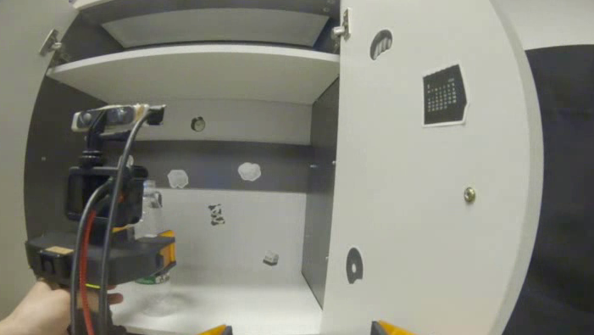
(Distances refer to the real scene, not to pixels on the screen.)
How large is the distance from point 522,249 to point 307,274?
1.608 ft

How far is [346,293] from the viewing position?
0.268 metres

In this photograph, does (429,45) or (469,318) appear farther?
(429,45)

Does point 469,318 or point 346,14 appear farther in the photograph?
point 346,14

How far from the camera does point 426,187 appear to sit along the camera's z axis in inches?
6.53

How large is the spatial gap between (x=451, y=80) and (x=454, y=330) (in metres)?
0.171

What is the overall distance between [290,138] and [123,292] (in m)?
0.495

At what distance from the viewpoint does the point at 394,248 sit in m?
0.193

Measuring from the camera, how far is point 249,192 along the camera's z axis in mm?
579

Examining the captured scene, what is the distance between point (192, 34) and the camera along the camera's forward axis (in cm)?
54.4

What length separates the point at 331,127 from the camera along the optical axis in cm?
44.3

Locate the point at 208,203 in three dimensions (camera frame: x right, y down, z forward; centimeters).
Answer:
(-19.4, 8.3, 56.2)

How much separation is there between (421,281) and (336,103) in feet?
1.137

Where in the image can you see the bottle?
[151,201]

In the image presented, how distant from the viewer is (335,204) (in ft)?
1.091

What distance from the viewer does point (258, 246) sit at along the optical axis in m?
0.574

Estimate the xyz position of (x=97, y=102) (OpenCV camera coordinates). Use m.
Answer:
(-0.448, -0.197, 0.483)

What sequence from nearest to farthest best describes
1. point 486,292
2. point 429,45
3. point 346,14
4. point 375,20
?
point 486,292 → point 429,45 → point 375,20 → point 346,14
